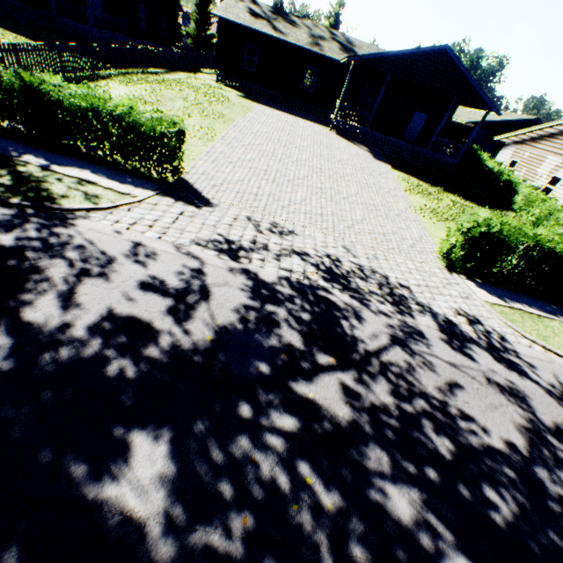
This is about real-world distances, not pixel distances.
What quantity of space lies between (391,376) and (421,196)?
44.0ft

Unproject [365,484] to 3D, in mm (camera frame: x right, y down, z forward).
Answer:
(1083, 2614, 3629)

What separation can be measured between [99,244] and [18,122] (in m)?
6.27

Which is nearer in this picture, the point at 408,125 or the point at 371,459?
the point at 371,459

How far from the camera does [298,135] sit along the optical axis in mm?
17703

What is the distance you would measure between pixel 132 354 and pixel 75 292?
1644 millimetres

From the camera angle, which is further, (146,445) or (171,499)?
(146,445)

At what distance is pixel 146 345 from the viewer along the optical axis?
429 cm

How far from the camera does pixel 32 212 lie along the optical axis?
598 cm

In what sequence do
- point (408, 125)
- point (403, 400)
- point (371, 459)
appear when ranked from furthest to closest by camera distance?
1. point (408, 125)
2. point (403, 400)
3. point (371, 459)

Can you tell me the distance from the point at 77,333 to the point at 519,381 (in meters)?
8.56

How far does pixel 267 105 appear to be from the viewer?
21844 mm

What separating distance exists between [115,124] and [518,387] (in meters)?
12.1

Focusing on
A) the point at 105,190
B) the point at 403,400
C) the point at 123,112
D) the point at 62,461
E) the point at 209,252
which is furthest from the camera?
the point at 123,112

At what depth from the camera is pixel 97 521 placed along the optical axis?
269 centimetres

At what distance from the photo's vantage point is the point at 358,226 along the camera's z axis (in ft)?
34.7

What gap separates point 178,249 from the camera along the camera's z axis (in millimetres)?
6414

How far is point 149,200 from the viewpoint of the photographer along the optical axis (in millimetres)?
7754

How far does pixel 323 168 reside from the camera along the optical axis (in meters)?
14.4

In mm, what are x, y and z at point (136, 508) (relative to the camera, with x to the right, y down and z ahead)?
(-1460, 2285, 2840)

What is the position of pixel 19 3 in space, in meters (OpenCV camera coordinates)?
(-18.07, -19.16, 19.44)

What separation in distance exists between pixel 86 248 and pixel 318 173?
10.9 m

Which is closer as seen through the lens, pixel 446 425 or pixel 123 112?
pixel 446 425
